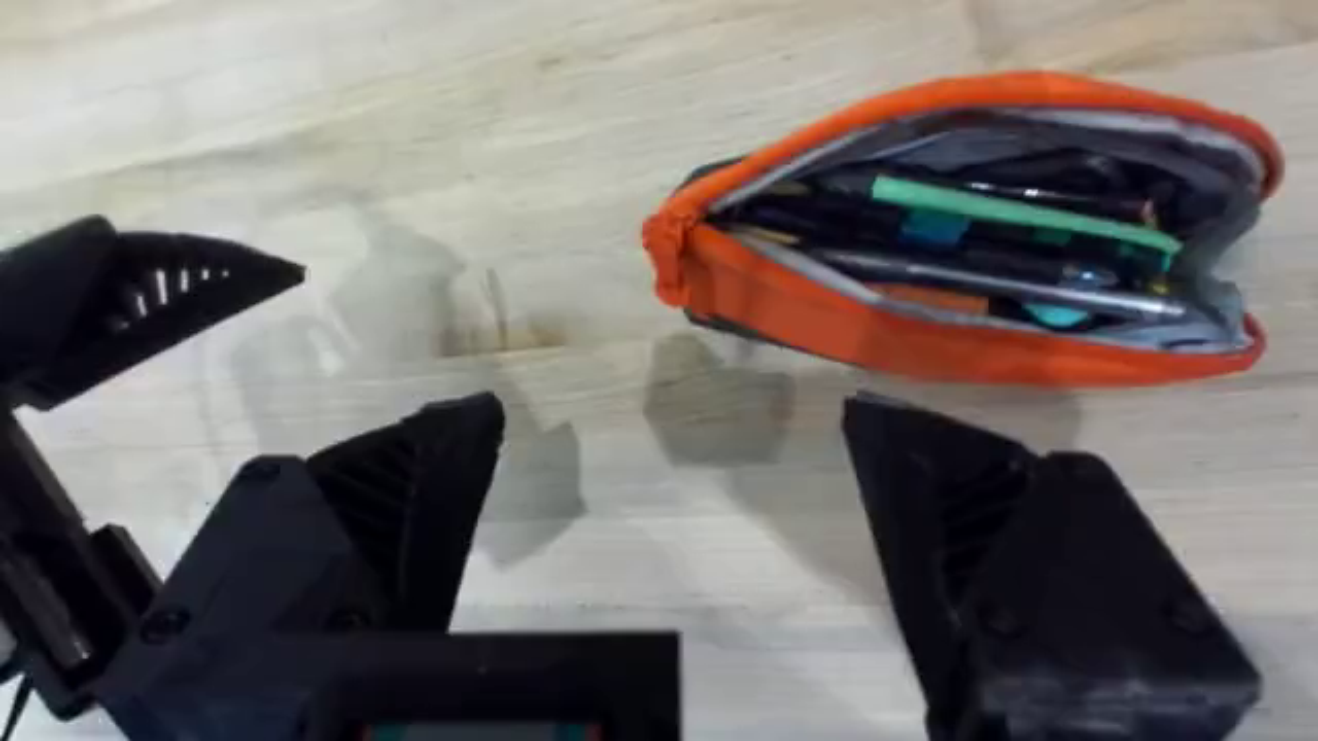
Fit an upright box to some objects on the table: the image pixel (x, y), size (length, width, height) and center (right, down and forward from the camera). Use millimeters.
orange pencil case: [1053, 229], [207, 99, 98], [109, -47, 291] mm

